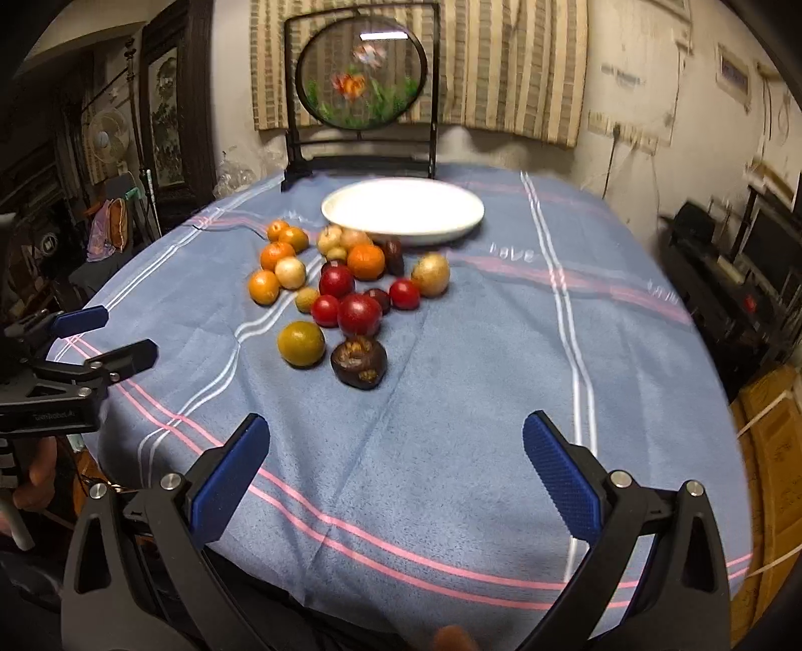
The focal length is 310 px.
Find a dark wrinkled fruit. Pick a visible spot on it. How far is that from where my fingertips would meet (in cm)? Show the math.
Where the fingertips would meet: at (399, 411), depth ≈ 12.9 cm
Dark wrinkled fruit: at (360, 358), depth ≈ 23.7 cm
Ahead = object depth − fingertip depth = 23.7 − 12.9 = 10.8 cm
Right of the fingertips ≈ -2.9 cm
Down from the fingertips ≈ -1.2 cm
Total distance = √(ahead² + right² + down²) = √(10.8² + (-2.9)² + (-1.2)²) = 11.2 cm
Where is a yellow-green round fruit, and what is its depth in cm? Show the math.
Location: (302, 344)
Edge pixels: (301, 321), (301, 367)
Apparent size = 367 − 321 = 46 px
Physical size ≈ 3.9 cm
Distance = focal length × physical size ÷ apparent size = 310 × 3.9 ÷ 46 = 26.3 cm
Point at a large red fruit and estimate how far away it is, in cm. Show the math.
Location: (360, 313)
Edge pixels: (338, 315), (381, 315)
Apparent size = 381 − 338 = 43 px
Physical size ≈ 3.9 cm
Distance = focal length × physical size ÷ apparent size = 310 × 3.9 ÷ 43 = 28.1 cm
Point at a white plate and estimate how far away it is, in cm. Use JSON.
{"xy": [416, 211], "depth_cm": 50.1}
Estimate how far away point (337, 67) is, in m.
0.495
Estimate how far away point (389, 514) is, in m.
0.157
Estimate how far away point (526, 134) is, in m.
0.885
